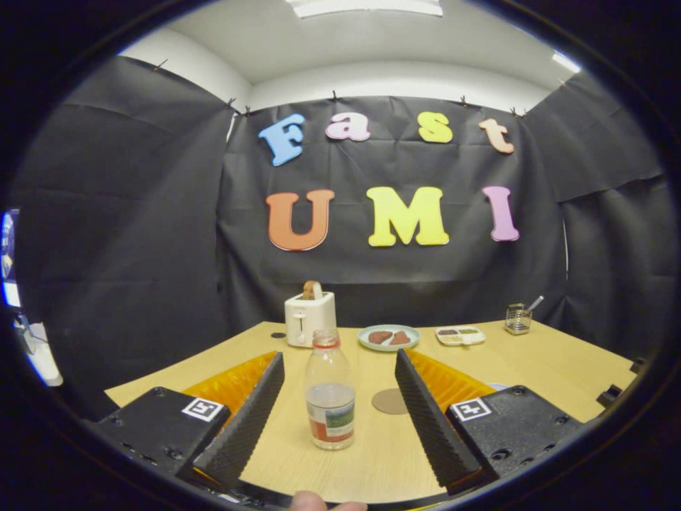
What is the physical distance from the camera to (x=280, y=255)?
98.8cm

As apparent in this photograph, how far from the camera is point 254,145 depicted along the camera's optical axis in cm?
111.3

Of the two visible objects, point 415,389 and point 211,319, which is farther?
point 211,319

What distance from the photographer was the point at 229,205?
1023 mm

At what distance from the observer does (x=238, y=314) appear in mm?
994

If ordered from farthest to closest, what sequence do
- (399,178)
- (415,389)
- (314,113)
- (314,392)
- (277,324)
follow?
1. (314,113)
2. (399,178)
3. (277,324)
4. (314,392)
5. (415,389)

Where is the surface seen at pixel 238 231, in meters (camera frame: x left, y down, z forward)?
(0.475, -0.131, 1.012)

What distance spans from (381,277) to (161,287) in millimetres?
915

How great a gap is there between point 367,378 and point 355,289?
0.522m

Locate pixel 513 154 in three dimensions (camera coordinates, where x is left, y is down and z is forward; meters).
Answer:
(-0.988, -0.680, 0.930)

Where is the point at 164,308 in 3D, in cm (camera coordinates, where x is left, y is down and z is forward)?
(71.9, 23.9, 72.9)

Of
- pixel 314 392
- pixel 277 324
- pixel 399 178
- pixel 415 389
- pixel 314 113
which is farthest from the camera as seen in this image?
pixel 314 113

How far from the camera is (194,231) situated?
896 mm

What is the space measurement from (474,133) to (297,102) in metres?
1.084

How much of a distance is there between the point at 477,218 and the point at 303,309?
85.6cm

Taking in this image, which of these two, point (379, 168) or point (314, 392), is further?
point (379, 168)

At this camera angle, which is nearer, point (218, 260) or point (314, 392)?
point (314, 392)

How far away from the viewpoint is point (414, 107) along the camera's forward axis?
1.055 metres

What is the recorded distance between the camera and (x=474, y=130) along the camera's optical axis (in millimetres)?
988

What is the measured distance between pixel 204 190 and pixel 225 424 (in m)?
1.168

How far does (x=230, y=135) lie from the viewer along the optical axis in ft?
3.638

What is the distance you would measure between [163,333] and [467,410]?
104.6 centimetres

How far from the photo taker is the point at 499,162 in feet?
3.090
